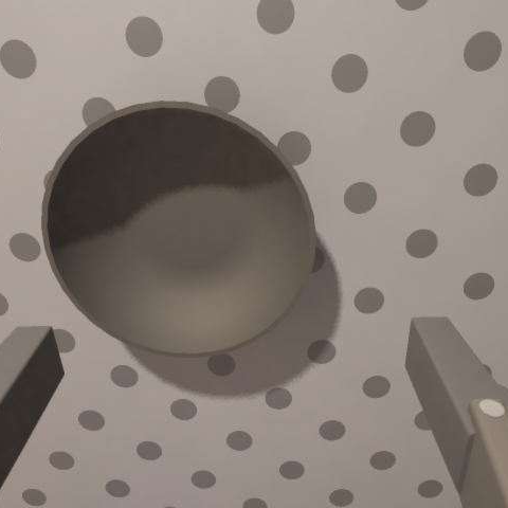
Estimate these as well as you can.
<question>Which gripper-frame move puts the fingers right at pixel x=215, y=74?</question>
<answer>0.6 inches left; 2.2 inches up; 6.1 inches forward.</answer>
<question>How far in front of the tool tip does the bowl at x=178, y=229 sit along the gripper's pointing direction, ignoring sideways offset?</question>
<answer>5.8 inches.</answer>
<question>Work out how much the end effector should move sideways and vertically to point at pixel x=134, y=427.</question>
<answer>3.3 inches left; 7.0 inches down.</answer>
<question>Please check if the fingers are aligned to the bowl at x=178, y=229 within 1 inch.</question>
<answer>No.</answer>
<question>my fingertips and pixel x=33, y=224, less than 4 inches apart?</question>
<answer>No.</answer>
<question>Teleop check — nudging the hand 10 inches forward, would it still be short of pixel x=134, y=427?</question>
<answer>No.</answer>
